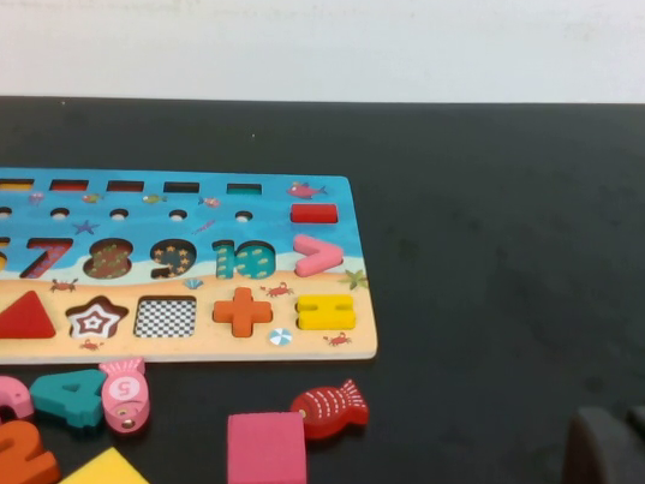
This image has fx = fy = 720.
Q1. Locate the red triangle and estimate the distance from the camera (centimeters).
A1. <19, 316>, 35.4 cm

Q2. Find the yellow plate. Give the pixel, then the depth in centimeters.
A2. I can't answer that: there isn't a yellow plate in the photo.

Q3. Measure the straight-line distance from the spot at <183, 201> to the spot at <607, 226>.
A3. roughly 26.6 cm

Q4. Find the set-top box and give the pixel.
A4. The camera can't see the set-top box from here.

